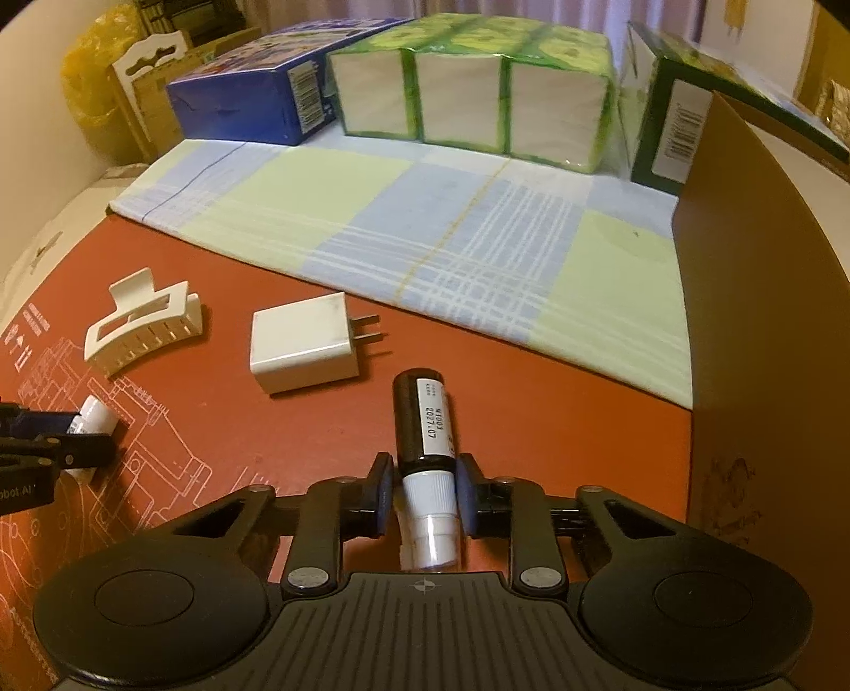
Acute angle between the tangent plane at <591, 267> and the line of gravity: 90°
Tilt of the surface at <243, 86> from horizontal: 89°
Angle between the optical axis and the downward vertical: 36°
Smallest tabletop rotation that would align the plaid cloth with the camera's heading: 64°
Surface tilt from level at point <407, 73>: 89°
